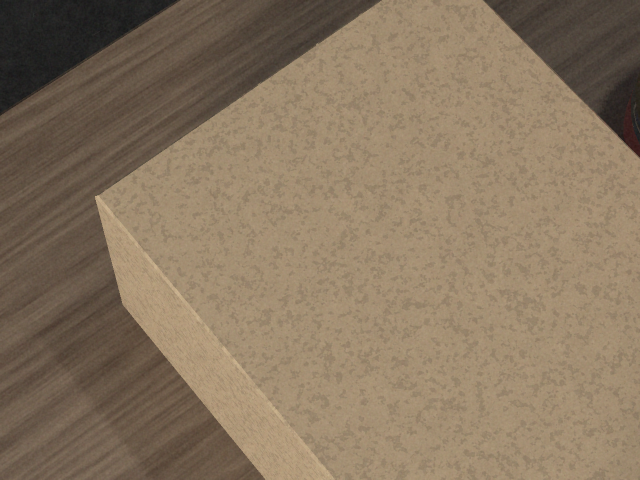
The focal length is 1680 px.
The surface at (613, 310) lies at roughly 47.9 centimeters from the camera.
Of the surface at (583, 128) and the surface at (99, 244), the one sitting further away is the surface at (99, 244).
The real-world distance between the surface at (99, 244) and the surface at (441, 395) is approximately 16.2 centimeters.
